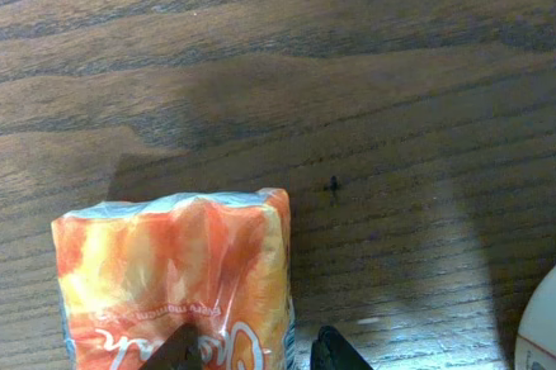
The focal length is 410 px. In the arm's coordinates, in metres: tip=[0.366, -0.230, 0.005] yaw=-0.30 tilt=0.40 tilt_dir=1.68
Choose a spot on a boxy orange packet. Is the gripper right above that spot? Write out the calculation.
Boxy orange packet: pixel (174, 260)
Going straight down, the gripper lands at: (248, 348)
Gap right in the picture ≈ -0.013 m
Gap up in the picture ≈ 0.022 m
Picture right, in the arm's axes = (cos(yaw), sin(yaw)) = (cos(-0.30), sin(-0.30)) = (0.955, -0.296)
Picture up, in the arm's axes = (-sin(yaw), cos(yaw)) = (0.296, 0.955)
Move = gap right × picture right + gap up × picture up = -0.013 × (0.955, -0.296) + 0.022 × (0.296, 0.955) = (-0.006, 0.025) m
New position = tip + move = (0.366, -0.230) + (-0.006, 0.025) = (0.360, -0.205) m
Distance to move = √((-0.006)² + 0.025²) = 0.026 m
Lined up (within 0.02 m)? 0.026 ≥ 0.02, so no
